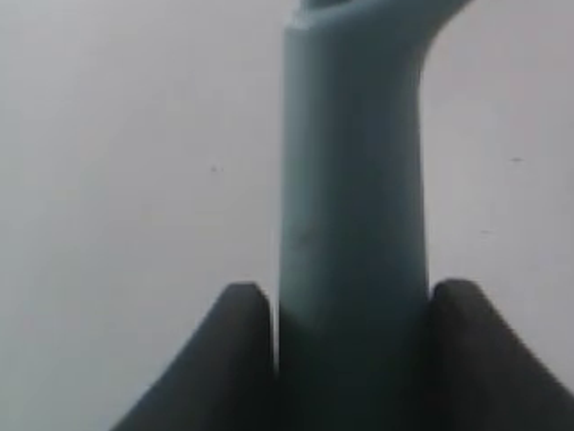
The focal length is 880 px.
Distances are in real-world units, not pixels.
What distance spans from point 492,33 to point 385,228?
105 millimetres

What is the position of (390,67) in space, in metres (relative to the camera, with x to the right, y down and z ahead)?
(0.013, -0.018, 0.105)

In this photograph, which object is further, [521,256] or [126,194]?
[126,194]

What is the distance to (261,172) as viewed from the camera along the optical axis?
236mm

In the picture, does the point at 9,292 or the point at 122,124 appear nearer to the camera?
the point at 122,124

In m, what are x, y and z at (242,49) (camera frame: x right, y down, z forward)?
(-0.012, -0.046, 0.240)

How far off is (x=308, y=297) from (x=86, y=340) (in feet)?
0.612

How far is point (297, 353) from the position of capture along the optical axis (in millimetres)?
107

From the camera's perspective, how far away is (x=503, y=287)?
19.5cm

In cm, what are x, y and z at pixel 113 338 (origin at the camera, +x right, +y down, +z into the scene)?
(-5.1, 3.6, 27.2)

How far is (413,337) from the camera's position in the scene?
4.20 inches

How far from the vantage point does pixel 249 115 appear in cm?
23.8

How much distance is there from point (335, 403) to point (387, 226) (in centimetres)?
2.1

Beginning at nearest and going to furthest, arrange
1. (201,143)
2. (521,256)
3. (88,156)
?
(521,256)
(201,143)
(88,156)

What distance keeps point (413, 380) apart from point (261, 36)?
0.147 metres

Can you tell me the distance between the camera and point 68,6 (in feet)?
0.929

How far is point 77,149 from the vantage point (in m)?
0.281

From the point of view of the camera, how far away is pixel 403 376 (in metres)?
0.106

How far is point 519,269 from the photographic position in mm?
193

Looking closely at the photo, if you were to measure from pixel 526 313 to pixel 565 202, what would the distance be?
0.084ft

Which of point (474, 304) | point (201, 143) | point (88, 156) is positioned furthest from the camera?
point (88, 156)
